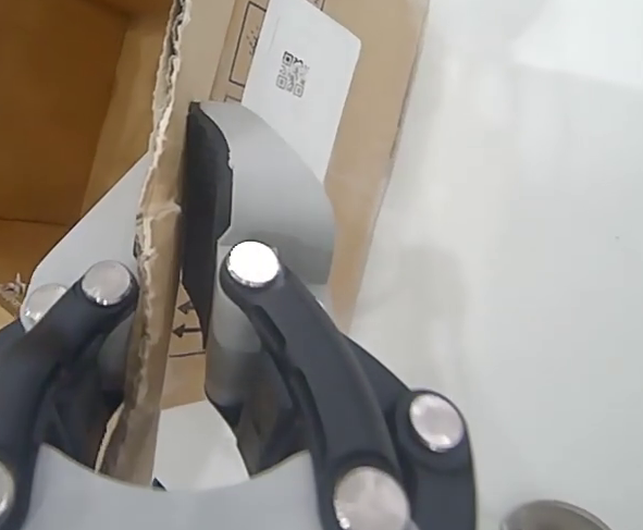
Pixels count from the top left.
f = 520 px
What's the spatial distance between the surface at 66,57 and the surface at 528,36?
About 0.343 metres.
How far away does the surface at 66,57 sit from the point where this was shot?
About 0.388 metres.
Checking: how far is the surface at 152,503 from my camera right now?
About 0.062 metres.
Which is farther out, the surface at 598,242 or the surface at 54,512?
The surface at 598,242.
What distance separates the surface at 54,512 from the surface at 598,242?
About 0.283 metres.
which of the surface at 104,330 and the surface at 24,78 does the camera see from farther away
The surface at 24,78.
